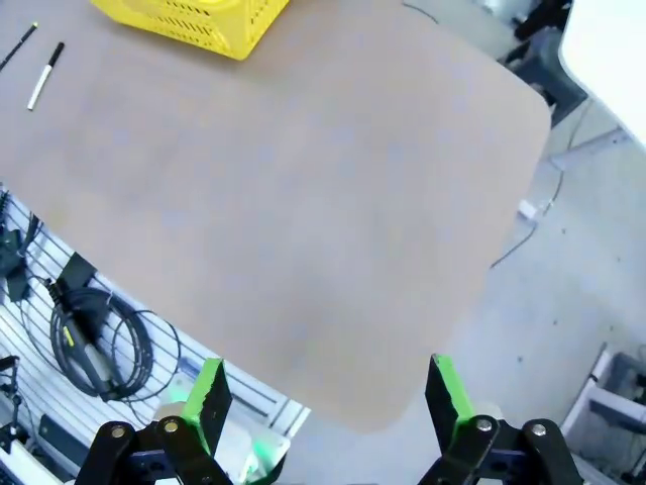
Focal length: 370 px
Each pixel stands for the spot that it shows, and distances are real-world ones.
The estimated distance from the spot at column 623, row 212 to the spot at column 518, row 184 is 1672 mm.
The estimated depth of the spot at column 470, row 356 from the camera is 1436 mm.
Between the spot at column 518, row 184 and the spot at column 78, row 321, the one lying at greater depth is the spot at column 78, row 321.
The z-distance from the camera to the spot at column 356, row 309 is 468 mm.
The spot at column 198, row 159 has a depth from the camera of 468 mm.
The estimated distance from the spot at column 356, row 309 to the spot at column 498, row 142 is 319 mm.
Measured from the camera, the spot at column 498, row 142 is 484 mm away.
